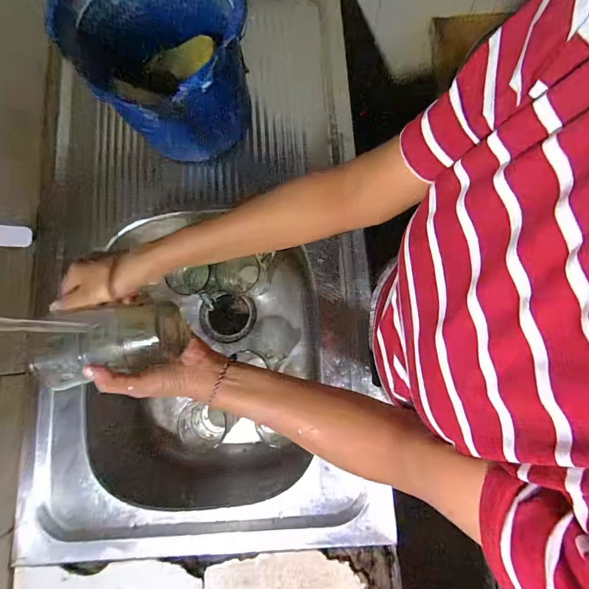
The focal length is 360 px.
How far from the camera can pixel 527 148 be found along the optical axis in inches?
8.14

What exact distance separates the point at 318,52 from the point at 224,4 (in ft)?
1.003

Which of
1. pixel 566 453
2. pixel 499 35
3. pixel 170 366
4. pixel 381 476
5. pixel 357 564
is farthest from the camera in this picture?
pixel 357 564

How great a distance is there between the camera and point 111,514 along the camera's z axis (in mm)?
524

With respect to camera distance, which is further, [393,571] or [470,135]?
[393,571]

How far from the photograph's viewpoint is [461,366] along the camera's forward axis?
0.243 meters

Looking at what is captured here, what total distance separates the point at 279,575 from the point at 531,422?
17.13 inches

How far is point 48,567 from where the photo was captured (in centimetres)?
52.2

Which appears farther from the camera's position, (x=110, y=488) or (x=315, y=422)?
(x=110, y=488)

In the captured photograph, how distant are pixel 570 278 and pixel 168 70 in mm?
561

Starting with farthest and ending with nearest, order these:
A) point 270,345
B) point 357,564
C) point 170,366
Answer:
point 270,345 > point 357,564 > point 170,366

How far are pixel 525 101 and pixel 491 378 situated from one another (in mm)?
165

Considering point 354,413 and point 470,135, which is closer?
point 470,135

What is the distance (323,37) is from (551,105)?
65.5 cm

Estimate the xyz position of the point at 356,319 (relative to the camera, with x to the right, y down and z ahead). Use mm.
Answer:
(91, 35, 529)

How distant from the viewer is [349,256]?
0.532m

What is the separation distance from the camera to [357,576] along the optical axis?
0.483 m

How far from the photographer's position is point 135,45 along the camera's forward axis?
49.6 cm

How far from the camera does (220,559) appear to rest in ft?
1.641

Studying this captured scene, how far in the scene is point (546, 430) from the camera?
0.189 metres

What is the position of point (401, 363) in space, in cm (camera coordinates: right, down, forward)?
(10.1, 6.3, 34.2)

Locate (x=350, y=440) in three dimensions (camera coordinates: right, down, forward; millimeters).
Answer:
(51, 130, 332)

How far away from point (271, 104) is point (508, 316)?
731 millimetres
